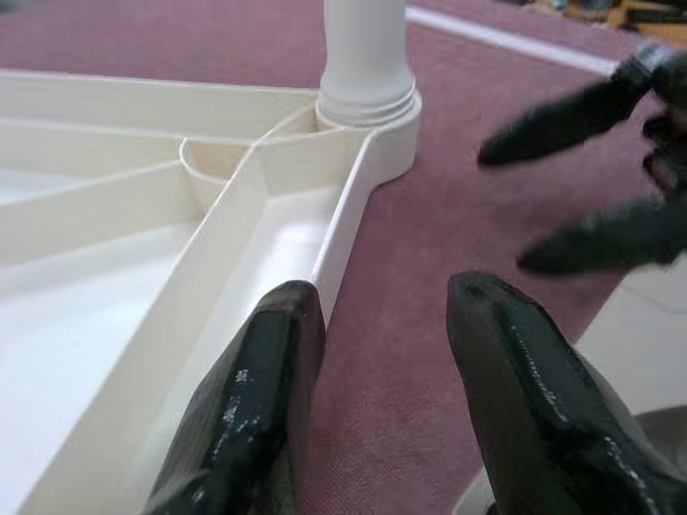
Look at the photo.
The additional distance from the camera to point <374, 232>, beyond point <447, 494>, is 8.7 cm.
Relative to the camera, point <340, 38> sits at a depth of 21.6 cm.
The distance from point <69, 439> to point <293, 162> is 15.7 cm.
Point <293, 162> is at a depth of 23.2 cm.
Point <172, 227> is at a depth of 23.0 cm.
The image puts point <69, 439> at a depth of 12.0 cm.
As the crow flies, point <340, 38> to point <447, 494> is 20.1 cm.
